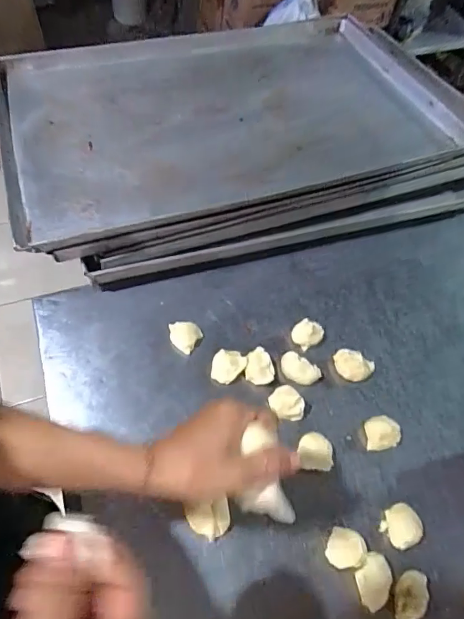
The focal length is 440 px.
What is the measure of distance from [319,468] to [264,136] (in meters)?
0.535

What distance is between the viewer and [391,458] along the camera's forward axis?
0.580m

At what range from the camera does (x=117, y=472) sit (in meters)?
0.333

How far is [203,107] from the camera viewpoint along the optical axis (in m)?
0.785

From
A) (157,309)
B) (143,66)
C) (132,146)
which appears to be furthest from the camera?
(143,66)

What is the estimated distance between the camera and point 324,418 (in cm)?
59.5

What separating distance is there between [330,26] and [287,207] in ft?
1.659

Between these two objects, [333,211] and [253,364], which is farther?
[333,211]

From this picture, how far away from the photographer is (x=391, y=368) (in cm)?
64.7

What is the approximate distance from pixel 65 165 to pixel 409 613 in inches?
28.74

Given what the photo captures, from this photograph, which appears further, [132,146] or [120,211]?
[132,146]

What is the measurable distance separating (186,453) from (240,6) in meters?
2.374

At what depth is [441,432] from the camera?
1.987 feet

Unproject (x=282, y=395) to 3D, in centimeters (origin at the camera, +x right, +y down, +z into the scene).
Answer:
(6.3, 11.2, 57.2)

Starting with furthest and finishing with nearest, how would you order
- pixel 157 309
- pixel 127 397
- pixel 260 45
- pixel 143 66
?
pixel 260 45 > pixel 143 66 > pixel 157 309 > pixel 127 397

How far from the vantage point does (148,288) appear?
26.03 inches

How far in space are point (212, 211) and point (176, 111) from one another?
0.250m

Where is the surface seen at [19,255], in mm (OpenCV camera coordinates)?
(-1094, -278, 2200)

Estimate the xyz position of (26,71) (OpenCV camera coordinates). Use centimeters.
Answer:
(-37.8, -43.5, 79.0)

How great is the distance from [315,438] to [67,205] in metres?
0.470

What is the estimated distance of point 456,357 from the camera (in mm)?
666

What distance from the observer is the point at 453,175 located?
781 mm

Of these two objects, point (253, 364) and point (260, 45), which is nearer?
point (253, 364)
